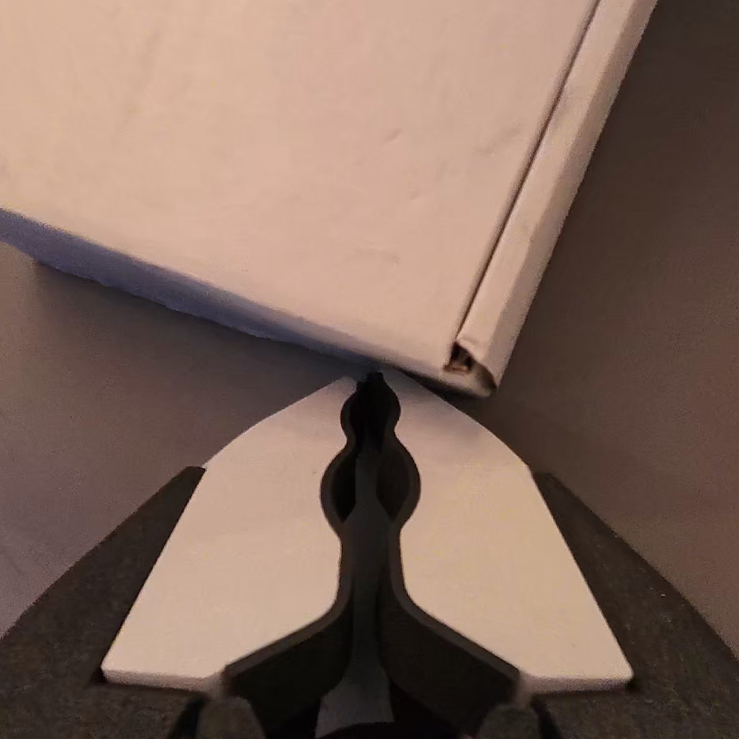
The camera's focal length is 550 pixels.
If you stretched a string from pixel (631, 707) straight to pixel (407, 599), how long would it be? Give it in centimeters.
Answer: 2.8
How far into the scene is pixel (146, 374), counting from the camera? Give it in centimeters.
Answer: 16.7
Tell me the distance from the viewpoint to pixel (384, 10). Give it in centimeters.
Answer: 10.0
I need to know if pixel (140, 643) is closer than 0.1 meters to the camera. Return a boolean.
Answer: True
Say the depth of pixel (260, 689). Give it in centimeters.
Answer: 6.3
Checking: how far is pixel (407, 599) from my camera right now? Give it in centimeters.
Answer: 7.0
